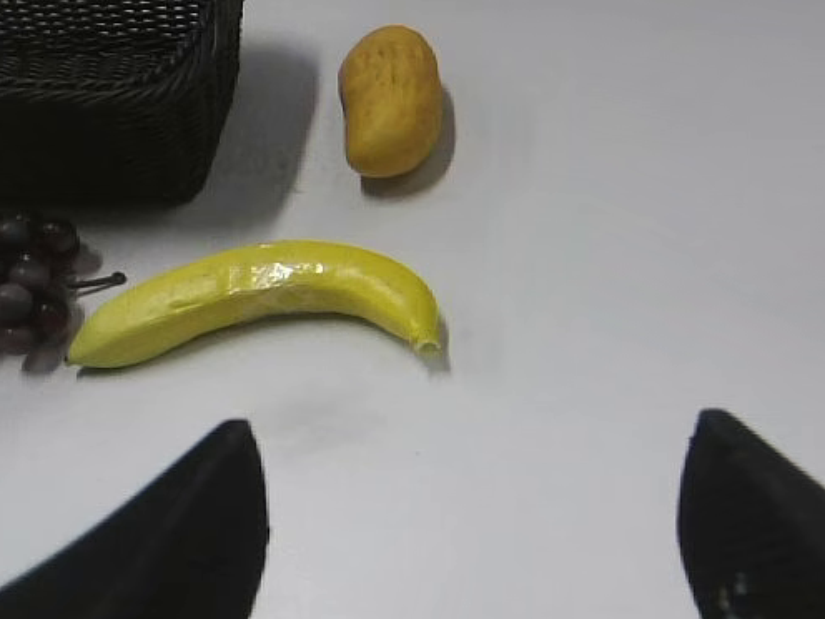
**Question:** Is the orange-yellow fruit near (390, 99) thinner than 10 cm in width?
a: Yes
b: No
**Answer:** a

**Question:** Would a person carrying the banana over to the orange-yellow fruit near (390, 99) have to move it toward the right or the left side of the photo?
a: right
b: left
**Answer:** a

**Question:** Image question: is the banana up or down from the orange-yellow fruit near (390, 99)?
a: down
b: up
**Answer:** a

